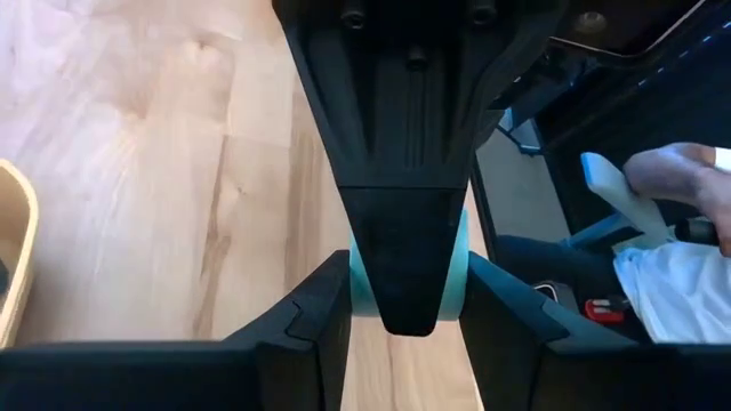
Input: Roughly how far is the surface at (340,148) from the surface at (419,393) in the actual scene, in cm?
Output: 20.6 centimeters
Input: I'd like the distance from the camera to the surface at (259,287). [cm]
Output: 21.7 centimeters
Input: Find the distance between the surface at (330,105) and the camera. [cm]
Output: 7.8 centimeters
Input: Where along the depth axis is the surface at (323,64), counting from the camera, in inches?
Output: 2.9 inches
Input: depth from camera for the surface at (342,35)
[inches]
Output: 2.8 inches
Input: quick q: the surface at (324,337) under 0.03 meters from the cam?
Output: no
